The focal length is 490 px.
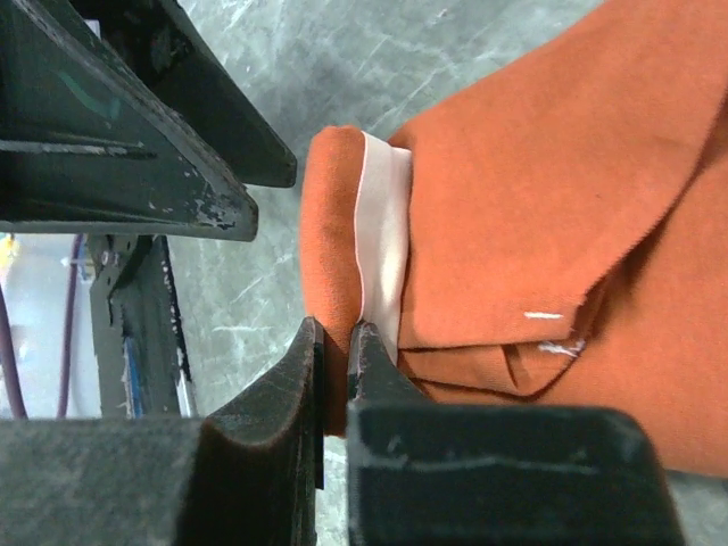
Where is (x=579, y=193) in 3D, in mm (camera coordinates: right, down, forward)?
(48, -18, 110)

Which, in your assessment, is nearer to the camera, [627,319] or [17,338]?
[627,319]

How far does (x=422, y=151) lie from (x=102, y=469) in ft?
0.420

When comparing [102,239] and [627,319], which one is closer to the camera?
[627,319]

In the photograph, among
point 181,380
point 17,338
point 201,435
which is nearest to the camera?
point 201,435

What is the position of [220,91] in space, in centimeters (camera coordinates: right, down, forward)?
(-5.4, -6.8, 18.4)

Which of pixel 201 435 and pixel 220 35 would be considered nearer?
pixel 201 435

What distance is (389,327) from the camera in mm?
143

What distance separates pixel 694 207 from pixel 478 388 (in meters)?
0.064

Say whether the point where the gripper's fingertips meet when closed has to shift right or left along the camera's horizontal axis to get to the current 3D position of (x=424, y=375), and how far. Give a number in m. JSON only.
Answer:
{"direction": "right", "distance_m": 0.021}

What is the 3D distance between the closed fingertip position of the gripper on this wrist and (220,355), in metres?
0.117

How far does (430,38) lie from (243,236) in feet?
0.304

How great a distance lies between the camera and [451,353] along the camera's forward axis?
13.1 centimetres

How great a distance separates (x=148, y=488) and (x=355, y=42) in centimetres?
19.9

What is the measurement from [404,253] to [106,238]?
0.995 feet

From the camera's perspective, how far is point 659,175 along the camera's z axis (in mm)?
98

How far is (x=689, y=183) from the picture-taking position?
0.095 metres

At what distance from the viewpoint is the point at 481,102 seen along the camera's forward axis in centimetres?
13.3

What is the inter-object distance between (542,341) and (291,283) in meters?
0.119

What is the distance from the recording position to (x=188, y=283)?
282 millimetres

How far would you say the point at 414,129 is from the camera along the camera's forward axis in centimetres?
15.0

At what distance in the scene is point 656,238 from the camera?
99mm

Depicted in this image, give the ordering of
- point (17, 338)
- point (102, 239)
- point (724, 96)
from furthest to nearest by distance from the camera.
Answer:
point (17, 338) → point (102, 239) → point (724, 96)

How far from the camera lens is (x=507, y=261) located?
0.393 ft

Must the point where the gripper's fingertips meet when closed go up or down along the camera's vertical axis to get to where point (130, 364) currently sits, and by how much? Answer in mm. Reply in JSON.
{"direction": "down", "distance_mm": 41}

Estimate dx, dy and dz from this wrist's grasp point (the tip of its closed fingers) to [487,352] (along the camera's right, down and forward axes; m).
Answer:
(0.035, 0.002, -0.028)

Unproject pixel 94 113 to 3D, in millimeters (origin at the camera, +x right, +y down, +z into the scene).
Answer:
(-73, -43, 133)
